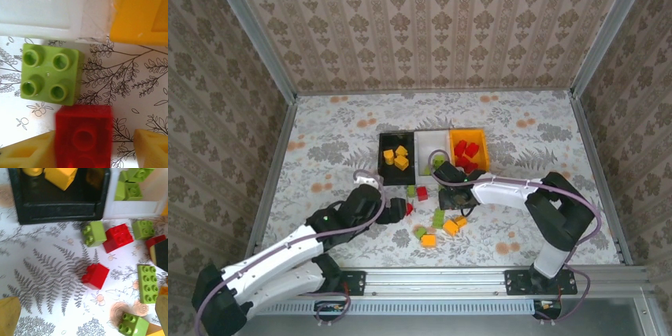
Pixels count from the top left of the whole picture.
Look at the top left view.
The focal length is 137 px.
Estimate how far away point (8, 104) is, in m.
0.100
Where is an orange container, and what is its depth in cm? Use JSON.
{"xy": [158, 21], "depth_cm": 4.9}
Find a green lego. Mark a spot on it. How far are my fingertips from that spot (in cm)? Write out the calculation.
Where the fingertips would meet: pixel (98, 136), depth ≈ 9.3 cm
Green lego: pixel (50, 75), depth ≈ 7.4 cm
Ahead = object depth - fingertip depth = 7.4 - 9.3 = -1.9 cm
Right of the fingertips ≈ -2.6 cm
Down from the fingertips ≈ -4.0 cm
Total distance = √(ahead² + right² + down²) = √((-1.9)² + (-2.6)² + (-4.0)²) = 5.1 cm
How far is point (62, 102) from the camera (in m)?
0.076
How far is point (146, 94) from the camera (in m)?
0.092
